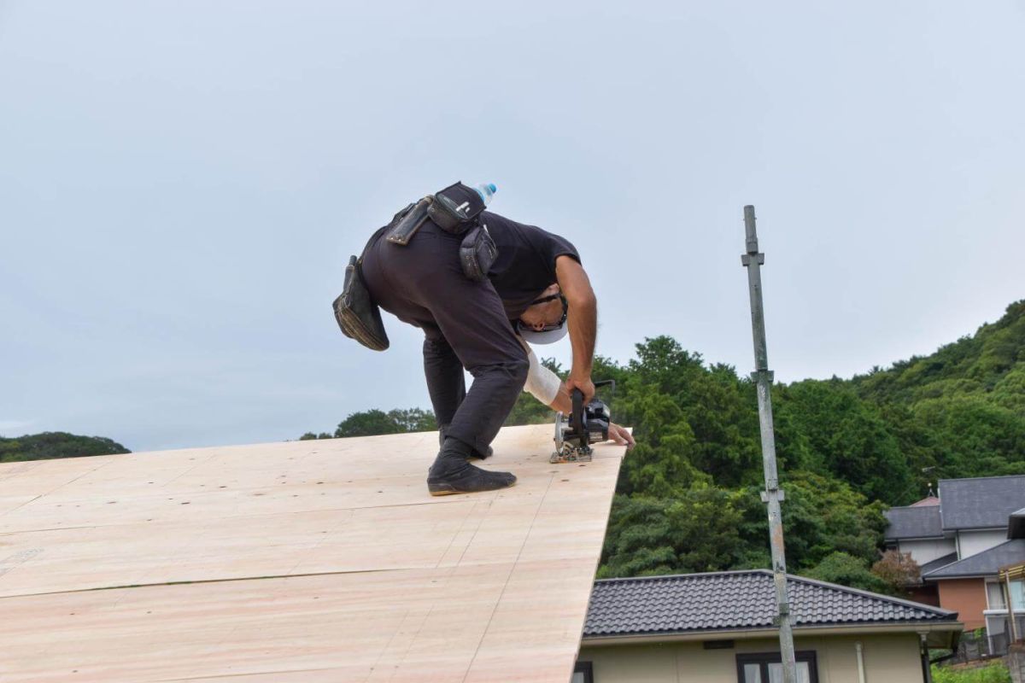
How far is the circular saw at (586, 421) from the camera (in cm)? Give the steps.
Edge pixels: (594, 382), (584, 461)
Real span: about 30.8 cm
Span in the image = sqrt((594 - 584)^2 + (461 - 382)^2) = 80 px
Focal length: about 1050 px
Distance = focal length * real span / span in the image = 1050 * 30.8 / 80 = 404.2 cm
